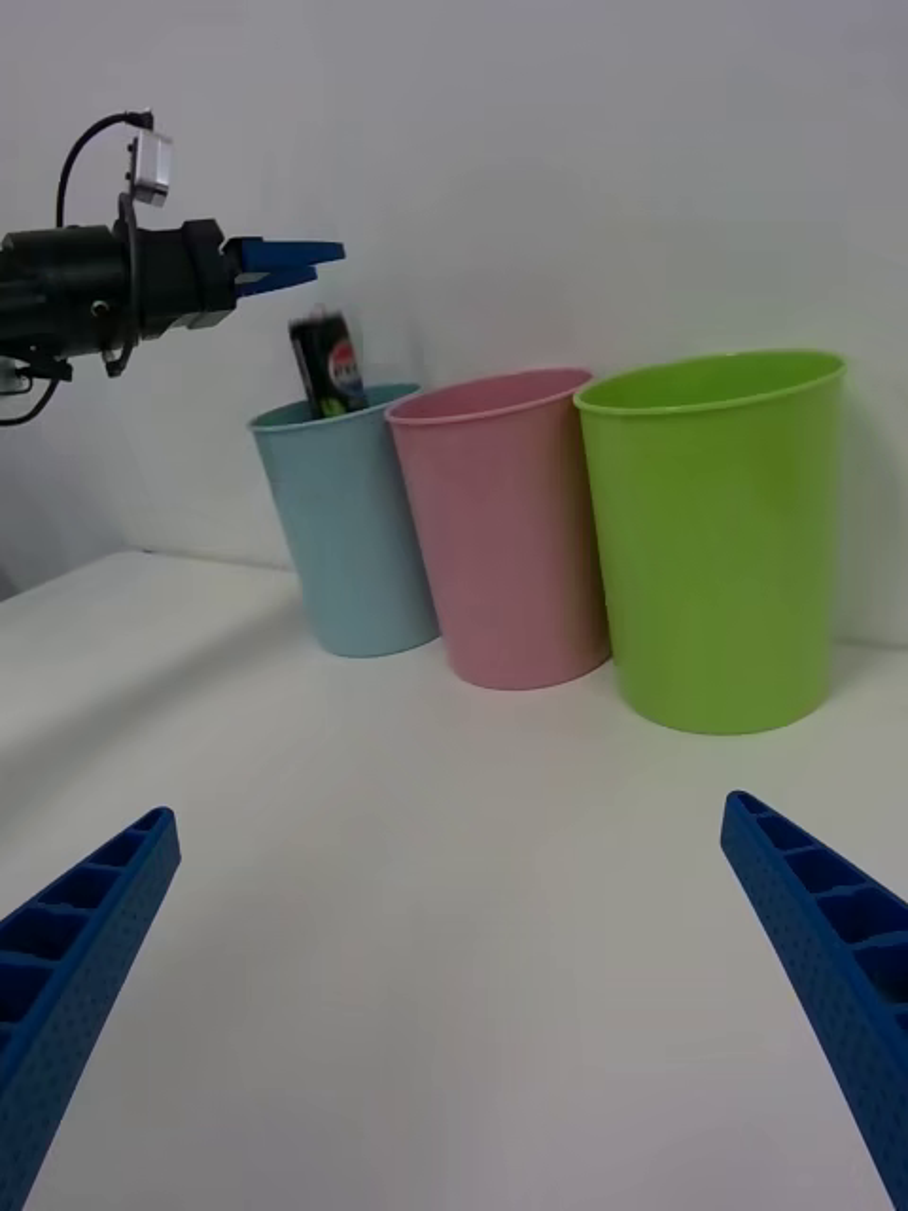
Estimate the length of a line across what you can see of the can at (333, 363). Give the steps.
Real size ~ 4.9 cm
Opposite edges: (302, 372), (355, 357)
Size in the image = sqrt((355 - 302)**2 + (372 - 357)**2) = 55 px
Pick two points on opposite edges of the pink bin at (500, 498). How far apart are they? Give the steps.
Real size ~ 25.2 cm
Opposite edges: (486, 378), (540, 686)
Size in the image = sqrt((540 - 486)**2 + (686 - 378)**2) = 313 px
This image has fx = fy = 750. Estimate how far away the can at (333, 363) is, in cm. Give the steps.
Distance = focal length * real size / size in the image = 750 * 4.9 / 55 = 66.8 cm
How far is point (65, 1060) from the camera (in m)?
0.098
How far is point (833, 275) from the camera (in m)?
0.437
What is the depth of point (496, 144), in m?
0.532
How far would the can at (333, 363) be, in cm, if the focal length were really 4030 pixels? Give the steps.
Distance = focal length * real size / size in the image = 4030 * 4.9 / 55 = 359.0 cm
